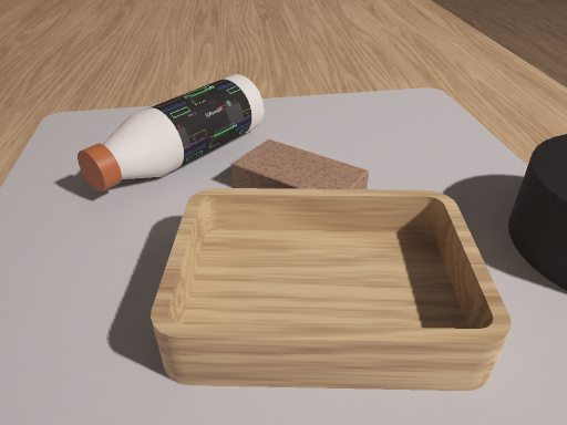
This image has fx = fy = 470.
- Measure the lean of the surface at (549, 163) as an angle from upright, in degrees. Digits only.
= 90
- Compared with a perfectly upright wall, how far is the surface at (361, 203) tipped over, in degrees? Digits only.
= 0
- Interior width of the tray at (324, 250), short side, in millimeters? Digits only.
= 96
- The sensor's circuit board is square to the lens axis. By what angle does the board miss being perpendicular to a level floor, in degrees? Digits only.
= 36
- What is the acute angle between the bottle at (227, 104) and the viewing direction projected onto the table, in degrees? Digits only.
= 40
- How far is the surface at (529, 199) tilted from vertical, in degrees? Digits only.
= 0
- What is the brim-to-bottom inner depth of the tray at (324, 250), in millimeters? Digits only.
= 26
